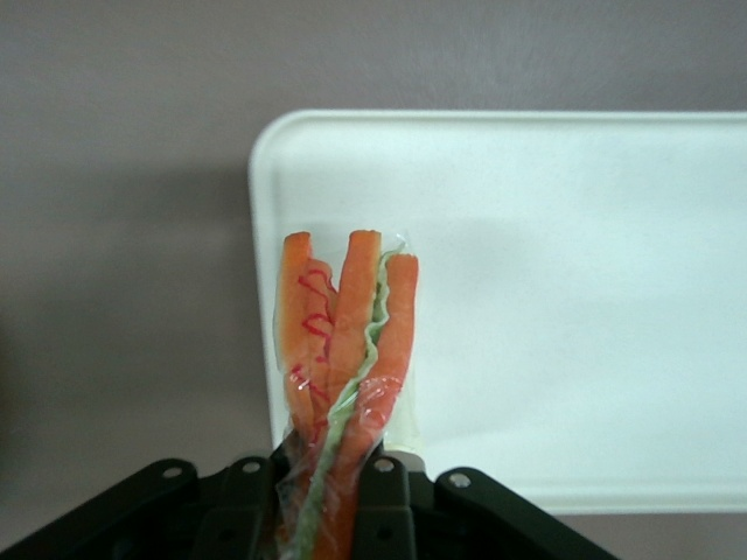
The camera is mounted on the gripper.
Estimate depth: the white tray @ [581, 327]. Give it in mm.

283 millimeters

